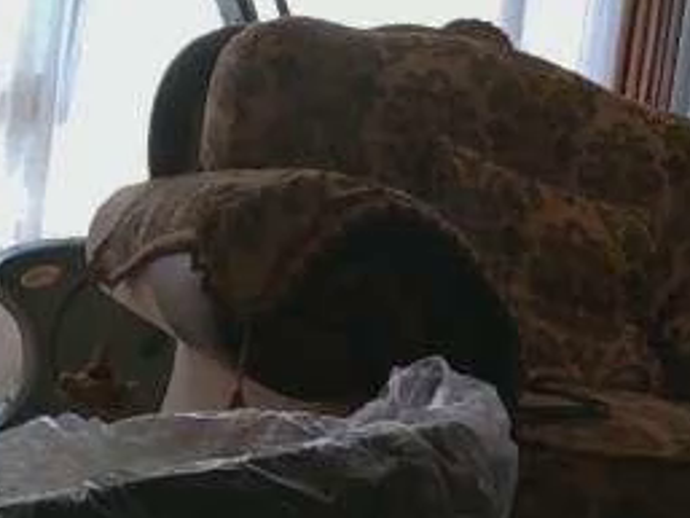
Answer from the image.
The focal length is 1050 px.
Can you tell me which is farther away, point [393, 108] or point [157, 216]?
point [393, 108]
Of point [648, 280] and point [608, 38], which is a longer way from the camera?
point [608, 38]
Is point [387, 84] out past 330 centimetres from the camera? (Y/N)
N
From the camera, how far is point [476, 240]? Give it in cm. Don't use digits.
one hundred fifty-four centimetres
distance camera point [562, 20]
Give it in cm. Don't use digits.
three hundred seventy-six centimetres
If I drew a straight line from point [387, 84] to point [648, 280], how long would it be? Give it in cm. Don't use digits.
fifty-three centimetres
